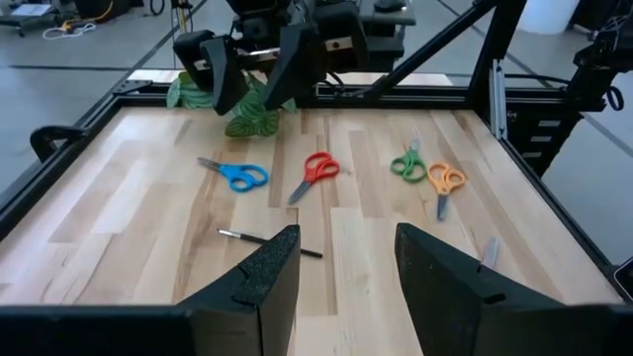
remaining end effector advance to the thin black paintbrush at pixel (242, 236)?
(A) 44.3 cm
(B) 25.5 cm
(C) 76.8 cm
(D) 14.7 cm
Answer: (B) 25.5 cm
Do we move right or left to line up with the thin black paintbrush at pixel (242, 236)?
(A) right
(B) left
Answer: (B) left
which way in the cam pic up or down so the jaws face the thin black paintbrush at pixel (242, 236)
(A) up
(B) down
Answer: (B) down
